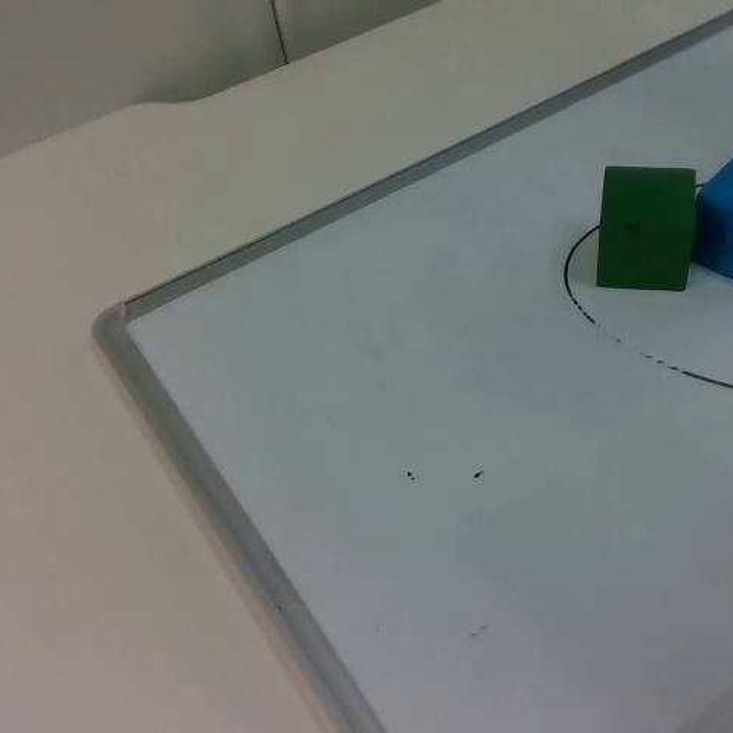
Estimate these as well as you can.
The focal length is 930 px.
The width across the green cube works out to 49 mm.
